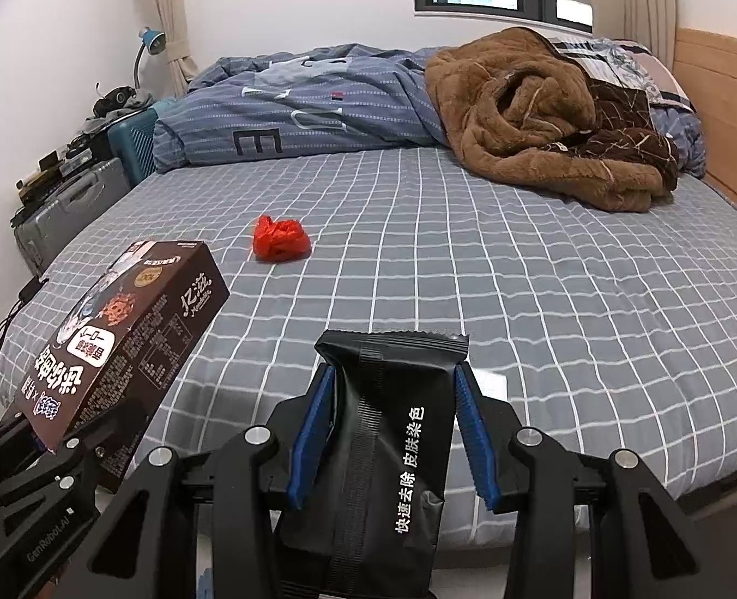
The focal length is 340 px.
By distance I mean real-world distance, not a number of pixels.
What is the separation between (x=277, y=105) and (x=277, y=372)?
81.9 cm

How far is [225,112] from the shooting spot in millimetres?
837

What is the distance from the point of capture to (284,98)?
0.819 metres

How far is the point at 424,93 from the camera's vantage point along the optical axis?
78.1cm

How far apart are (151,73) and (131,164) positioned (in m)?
0.515

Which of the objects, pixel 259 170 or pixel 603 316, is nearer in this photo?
pixel 603 316

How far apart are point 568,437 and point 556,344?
0.111 m

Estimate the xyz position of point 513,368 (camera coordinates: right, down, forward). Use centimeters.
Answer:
(13.7, 6.6, 29.4)

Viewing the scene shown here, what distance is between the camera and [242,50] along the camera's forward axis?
101.7 cm

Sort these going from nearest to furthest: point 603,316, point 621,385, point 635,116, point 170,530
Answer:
point 170,530, point 621,385, point 603,316, point 635,116

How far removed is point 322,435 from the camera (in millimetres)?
92

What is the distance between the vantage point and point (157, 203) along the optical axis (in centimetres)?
75.2

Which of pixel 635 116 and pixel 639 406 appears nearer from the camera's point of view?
pixel 639 406

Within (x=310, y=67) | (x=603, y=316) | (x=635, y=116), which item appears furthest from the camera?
(x=310, y=67)

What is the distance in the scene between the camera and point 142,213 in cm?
72.1

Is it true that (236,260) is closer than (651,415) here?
No

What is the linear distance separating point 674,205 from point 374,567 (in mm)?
938

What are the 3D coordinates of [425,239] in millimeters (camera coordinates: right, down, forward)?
(83, -88, 485)

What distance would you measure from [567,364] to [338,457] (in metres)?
0.278

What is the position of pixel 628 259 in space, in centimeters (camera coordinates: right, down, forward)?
(39.7, -5.9, 40.0)

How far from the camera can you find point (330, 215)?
0.580m

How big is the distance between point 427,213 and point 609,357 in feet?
1.216

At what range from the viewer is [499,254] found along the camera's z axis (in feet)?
1.444
